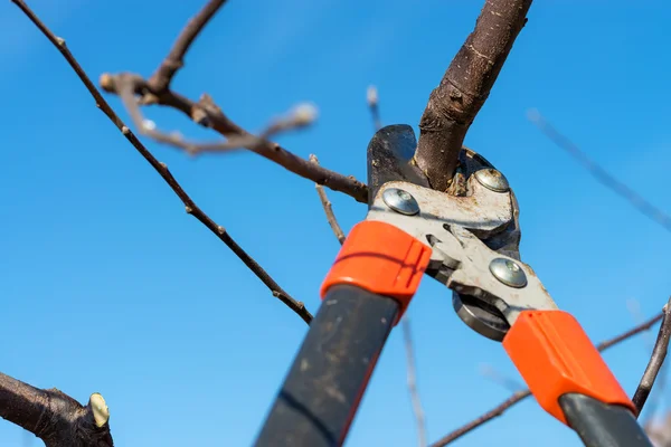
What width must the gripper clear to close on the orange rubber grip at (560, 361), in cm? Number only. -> 4
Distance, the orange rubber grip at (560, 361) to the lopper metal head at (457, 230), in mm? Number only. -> 105
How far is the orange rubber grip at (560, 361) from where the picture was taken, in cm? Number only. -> 61
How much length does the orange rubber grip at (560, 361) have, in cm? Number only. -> 8
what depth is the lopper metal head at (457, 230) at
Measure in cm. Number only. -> 68
